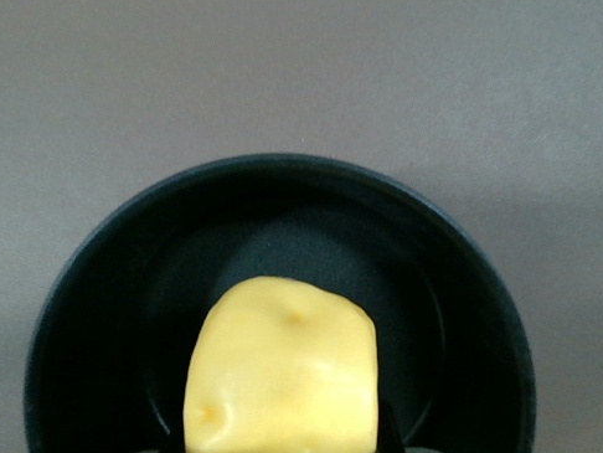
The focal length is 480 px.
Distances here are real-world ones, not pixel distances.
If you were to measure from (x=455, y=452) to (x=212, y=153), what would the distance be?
0.179 meters

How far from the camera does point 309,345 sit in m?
0.124

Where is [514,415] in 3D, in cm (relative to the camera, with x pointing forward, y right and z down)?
(16.1, 7.4, 6.6)

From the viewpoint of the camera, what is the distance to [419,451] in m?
0.173

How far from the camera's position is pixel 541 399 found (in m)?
0.235

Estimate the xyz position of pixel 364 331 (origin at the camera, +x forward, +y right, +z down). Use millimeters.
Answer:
(134, 18, 30)

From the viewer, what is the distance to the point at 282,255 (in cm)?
23.5

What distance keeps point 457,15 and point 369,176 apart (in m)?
0.135

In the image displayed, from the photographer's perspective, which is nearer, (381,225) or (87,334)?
(87,334)

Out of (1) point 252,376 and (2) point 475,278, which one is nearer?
(1) point 252,376

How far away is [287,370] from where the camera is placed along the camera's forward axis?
12.1cm

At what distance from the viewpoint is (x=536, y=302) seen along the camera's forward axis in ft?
0.771

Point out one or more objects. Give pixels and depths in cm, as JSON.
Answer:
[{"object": "potato", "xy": [279, 407], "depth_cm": 11.8}]

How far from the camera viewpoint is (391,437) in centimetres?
12.6

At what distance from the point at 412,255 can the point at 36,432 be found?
0.547ft

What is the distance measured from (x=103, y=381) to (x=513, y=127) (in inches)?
8.83

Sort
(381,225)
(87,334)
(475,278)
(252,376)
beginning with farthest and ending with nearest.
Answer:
1. (381,225)
2. (87,334)
3. (475,278)
4. (252,376)

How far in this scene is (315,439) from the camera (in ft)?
0.385
